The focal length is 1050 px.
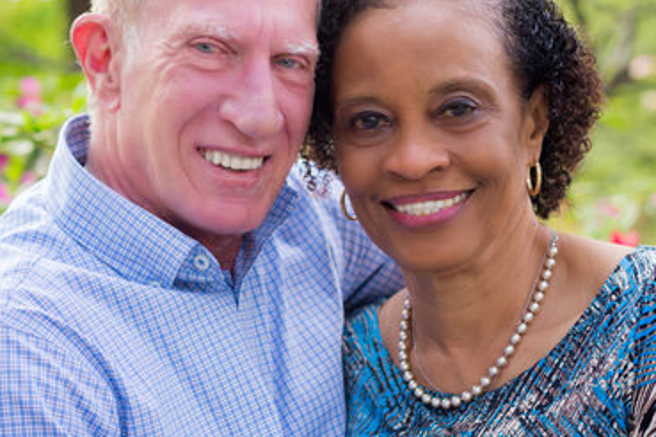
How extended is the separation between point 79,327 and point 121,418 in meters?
0.18

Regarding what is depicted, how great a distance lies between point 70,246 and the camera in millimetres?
2049

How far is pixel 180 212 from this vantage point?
2164 mm

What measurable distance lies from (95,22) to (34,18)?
8.10 m

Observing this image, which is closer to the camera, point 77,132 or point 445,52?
point 445,52

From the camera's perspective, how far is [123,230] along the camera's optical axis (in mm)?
2052

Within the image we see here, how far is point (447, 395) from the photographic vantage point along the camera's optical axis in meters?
2.18

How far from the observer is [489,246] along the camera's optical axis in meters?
2.20

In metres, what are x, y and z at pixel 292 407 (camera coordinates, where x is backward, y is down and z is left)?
(-2.20, 0.40, 0.08)

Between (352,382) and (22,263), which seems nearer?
(22,263)

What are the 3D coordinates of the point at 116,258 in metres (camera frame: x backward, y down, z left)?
(-2.05, 0.08, 0.42)

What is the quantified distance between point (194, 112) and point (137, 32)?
0.70 feet

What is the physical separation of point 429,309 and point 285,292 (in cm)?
32

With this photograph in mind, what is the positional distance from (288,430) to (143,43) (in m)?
0.86

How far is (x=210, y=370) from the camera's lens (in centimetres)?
204

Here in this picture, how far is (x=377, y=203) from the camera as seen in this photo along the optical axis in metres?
2.19

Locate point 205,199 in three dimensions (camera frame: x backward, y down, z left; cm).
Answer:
(-214, -4, 25)

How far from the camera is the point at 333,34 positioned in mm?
2213

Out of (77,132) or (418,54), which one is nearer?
(418,54)

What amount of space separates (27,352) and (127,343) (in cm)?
23

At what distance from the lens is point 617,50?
607 cm
